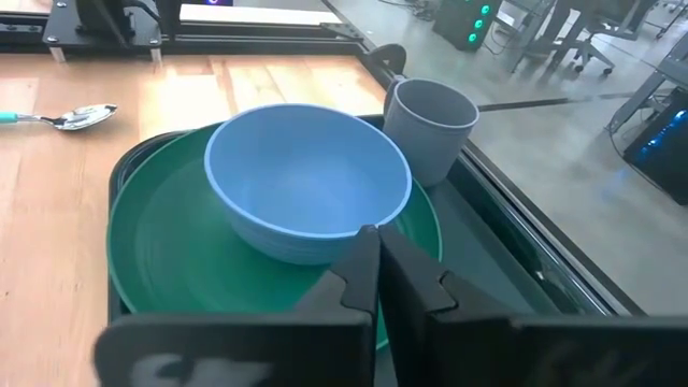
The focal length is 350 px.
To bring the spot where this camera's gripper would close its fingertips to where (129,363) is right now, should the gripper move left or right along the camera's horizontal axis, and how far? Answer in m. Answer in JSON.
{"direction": "left", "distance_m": 0.033}

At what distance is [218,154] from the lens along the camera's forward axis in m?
0.251

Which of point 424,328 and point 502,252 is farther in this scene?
point 502,252

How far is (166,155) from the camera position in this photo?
0.296m

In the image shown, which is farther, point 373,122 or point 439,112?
point 373,122

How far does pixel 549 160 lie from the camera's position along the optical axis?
2.092m

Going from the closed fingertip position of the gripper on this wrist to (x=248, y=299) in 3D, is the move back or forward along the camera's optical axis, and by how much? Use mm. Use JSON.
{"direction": "forward", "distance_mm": 141}

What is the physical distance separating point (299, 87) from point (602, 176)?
2278 mm

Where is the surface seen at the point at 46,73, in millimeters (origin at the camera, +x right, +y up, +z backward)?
(-340, 136, -396)

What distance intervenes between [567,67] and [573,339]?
407.7cm

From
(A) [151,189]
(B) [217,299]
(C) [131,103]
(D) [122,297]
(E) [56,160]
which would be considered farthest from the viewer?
(C) [131,103]

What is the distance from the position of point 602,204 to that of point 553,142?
0.531 m

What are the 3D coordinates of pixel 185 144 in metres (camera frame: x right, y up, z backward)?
(-0.141, 0.043, -0.310)

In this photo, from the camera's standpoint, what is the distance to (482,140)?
210.1cm

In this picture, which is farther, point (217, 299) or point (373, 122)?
point (373, 122)

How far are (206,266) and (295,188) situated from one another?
0.098 meters

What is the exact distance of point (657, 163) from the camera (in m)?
2.148

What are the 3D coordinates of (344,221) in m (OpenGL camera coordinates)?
(0.001, -0.025, -0.299)

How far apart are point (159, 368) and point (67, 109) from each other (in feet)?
1.435

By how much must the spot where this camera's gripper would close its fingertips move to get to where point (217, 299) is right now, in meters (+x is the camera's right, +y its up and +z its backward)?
(-0.099, -0.056, -0.135)

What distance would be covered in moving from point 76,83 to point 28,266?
0.249 metres

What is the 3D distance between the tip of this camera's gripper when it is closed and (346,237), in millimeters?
101

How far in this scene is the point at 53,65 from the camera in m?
0.410

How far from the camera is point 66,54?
418mm

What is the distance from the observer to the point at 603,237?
5.616ft

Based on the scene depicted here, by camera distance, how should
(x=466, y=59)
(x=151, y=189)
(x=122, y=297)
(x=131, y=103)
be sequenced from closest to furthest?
(x=122, y=297), (x=151, y=189), (x=131, y=103), (x=466, y=59)

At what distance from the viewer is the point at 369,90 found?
0.523 m
